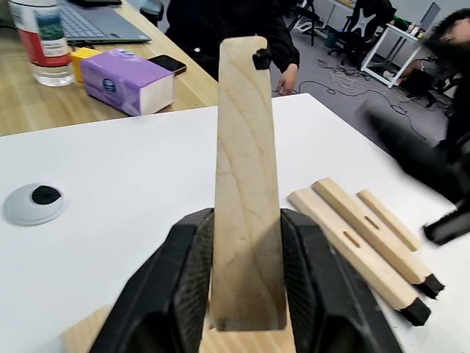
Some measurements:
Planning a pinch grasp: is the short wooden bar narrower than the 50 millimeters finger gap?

yes

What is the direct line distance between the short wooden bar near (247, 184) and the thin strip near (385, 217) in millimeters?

approx 400 millimeters

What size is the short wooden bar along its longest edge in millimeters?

That's around 139 millimeters.

